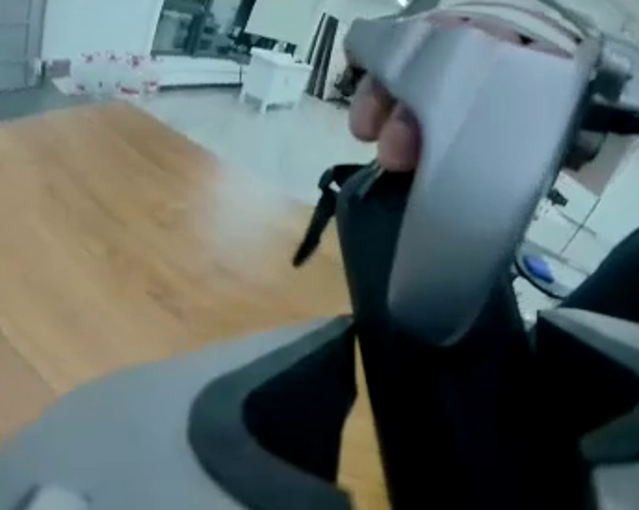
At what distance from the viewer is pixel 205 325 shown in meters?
0.382

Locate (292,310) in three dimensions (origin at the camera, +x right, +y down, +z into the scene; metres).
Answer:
(-0.040, 0.080, 0.439)

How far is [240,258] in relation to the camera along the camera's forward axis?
0.482 meters

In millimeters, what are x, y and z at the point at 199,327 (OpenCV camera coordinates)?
(-150, 91, 378)

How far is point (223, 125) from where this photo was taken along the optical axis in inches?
115.12

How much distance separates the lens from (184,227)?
19.38 inches

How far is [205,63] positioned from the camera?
3.190 metres

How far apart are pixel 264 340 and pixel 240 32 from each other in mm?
4659

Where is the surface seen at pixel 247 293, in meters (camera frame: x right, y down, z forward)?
(-0.102, 0.056, 0.438)

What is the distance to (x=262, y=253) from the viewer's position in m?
0.506

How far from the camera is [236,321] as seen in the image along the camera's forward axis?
39.9 centimetres

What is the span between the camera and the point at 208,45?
3.249 meters

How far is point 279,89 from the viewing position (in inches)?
131.55
